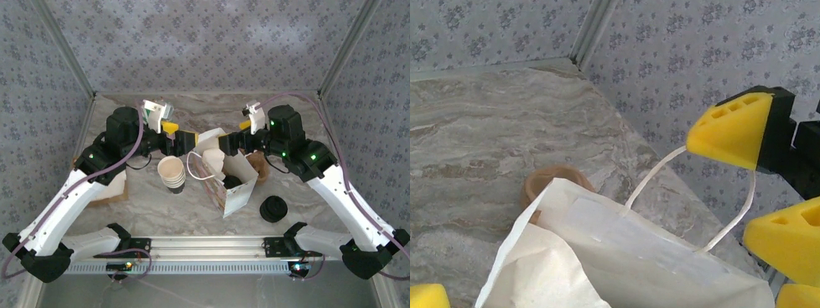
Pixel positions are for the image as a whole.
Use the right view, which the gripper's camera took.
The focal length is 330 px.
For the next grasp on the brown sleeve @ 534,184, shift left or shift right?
left
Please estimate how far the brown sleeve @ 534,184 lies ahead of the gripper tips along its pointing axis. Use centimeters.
approximately 36.5 cm
